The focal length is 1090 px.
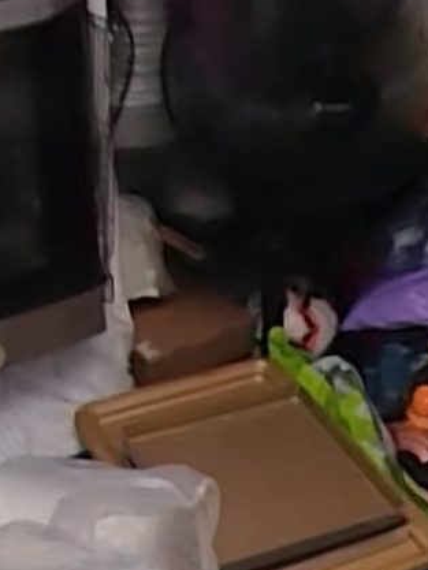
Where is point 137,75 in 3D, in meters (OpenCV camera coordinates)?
(-0.123, -0.330, 1.773)

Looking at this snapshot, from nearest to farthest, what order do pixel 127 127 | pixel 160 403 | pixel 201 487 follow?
pixel 201 487 → pixel 160 403 → pixel 127 127

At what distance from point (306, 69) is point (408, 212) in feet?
2.33

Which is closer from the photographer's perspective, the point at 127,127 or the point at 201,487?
the point at 201,487

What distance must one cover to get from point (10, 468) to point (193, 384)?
1.386 feet

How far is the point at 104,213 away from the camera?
5.138 ft

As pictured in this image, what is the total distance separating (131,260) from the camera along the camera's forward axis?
2.07 metres

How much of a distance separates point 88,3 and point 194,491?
0.70 m

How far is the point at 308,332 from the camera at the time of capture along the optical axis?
2163 millimetres

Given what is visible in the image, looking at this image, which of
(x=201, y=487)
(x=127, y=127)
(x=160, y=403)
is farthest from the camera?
(x=127, y=127)

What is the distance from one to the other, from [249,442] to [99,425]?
22.3 centimetres

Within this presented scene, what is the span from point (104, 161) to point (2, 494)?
519 millimetres

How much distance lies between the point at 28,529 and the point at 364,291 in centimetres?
112.2

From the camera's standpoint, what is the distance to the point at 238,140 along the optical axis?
1667mm

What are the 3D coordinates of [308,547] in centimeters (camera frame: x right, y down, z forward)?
(11.8, 32.7, 134.1)

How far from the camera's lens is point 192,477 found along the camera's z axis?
108.0 centimetres

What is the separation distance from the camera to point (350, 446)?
5.069 feet

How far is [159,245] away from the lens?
2.14 m

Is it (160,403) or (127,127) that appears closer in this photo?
(160,403)

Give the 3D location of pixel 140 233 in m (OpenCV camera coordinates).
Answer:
(-0.139, -0.096, 2.065)

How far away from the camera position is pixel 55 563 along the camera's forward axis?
110.8cm

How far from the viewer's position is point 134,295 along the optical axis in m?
2.06
